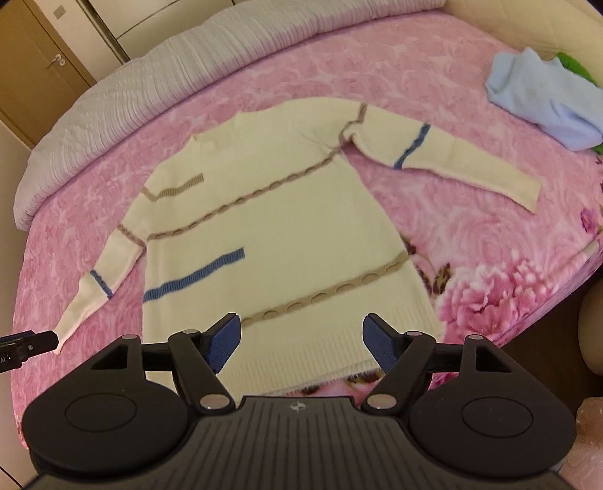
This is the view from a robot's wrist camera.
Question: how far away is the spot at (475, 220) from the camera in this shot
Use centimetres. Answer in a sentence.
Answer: The distance between the lens and the spot at (475, 220) is 35.9 cm.

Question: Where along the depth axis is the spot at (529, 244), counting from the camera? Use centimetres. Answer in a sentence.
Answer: As far as I can tell, the spot at (529, 244) is 31.6 cm from the camera.

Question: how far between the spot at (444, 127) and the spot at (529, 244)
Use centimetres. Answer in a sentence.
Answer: The vector from the spot at (444, 127) to the spot at (529, 244) has a length of 27.2 cm.

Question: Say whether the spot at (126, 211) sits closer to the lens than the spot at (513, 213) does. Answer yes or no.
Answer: no

